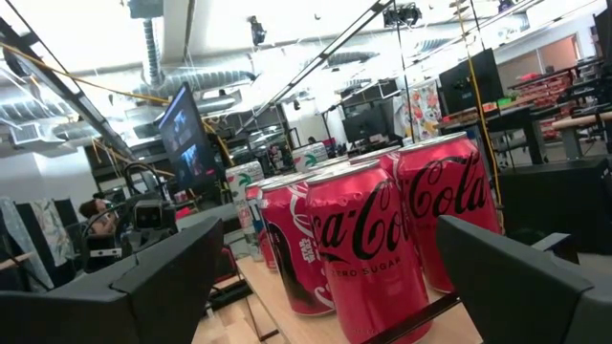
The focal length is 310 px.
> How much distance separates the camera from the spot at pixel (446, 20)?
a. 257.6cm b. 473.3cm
b
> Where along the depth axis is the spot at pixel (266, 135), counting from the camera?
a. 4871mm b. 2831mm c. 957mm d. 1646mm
a
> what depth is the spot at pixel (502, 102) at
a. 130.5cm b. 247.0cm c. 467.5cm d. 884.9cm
b
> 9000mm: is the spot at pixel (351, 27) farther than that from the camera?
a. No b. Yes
a
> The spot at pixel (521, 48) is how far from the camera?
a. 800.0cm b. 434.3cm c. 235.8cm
b
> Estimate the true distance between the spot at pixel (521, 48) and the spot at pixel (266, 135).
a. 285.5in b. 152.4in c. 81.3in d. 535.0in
b
